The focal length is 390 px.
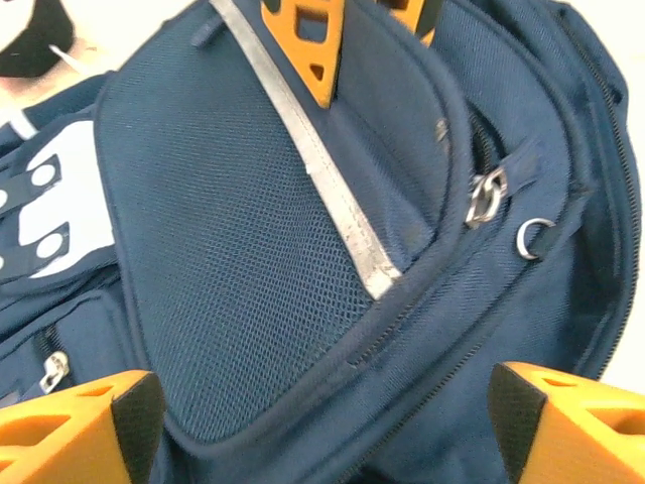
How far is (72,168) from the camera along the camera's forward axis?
23.6cm

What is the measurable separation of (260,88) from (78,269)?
0.127m

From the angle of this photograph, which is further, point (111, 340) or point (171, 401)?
point (111, 340)

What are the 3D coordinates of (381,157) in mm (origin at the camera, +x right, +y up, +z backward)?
(19, 24, -116)

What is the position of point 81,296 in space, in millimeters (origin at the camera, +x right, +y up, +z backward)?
(-114, -28, -187)

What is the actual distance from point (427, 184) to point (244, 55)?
0.127 m

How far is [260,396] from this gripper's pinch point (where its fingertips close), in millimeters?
40

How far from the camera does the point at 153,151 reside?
195mm

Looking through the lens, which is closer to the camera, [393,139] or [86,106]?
[393,139]

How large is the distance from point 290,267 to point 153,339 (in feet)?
0.210

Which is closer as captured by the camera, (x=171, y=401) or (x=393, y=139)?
(x=393, y=139)

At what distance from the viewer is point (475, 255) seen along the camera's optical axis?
127 millimetres

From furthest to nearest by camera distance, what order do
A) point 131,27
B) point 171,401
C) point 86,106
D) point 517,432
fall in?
point 131,27
point 86,106
point 171,401
point 517,432

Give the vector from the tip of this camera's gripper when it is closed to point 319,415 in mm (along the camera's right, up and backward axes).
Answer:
(0, -23, -33)

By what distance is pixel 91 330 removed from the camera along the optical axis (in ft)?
0.575

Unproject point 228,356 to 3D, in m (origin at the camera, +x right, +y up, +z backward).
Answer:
(-0.031, -0.040, -0.135)

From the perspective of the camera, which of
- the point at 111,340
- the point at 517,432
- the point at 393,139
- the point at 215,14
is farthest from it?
the point at 215,14

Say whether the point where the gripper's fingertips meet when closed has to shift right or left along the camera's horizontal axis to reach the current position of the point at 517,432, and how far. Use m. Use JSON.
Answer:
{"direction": "right", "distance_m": 0.041}

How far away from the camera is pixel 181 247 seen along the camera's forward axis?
16.3 cm

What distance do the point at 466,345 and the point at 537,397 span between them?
51 millimetres

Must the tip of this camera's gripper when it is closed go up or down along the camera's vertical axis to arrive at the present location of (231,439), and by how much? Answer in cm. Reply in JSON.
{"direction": "down", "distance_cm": 3.0}

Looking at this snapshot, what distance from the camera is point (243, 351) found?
5.25 inches

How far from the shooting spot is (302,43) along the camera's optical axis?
0.127 metres

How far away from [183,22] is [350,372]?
0.210 metres

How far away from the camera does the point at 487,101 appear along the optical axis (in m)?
0.142

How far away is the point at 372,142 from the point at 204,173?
8.5 centimetres

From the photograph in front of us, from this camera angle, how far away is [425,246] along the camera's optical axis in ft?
0.327
